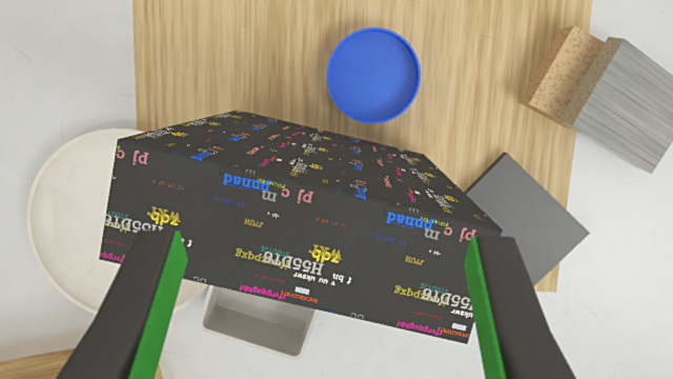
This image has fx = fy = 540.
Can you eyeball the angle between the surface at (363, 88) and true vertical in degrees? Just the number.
90
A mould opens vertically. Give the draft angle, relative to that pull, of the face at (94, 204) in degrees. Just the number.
90
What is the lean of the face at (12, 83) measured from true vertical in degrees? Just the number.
90
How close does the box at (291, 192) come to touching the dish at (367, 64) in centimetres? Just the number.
1.2
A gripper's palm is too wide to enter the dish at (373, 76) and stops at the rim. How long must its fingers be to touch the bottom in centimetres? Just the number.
1.2
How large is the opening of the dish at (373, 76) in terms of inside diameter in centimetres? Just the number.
5.7
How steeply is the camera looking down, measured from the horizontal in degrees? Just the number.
79
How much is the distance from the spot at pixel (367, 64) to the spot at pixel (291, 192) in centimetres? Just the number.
19.6
